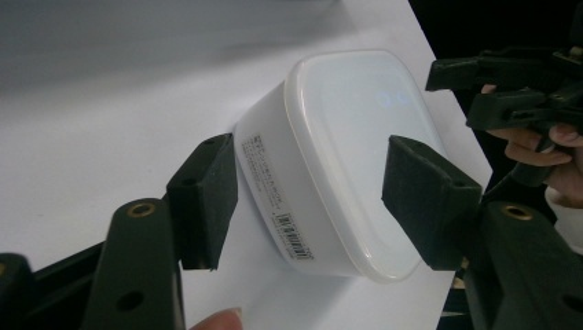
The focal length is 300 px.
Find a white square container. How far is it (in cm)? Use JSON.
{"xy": [312, 134], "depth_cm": 12.4}
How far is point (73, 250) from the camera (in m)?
0.111
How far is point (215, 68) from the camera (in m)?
0.179
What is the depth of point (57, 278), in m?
0.055
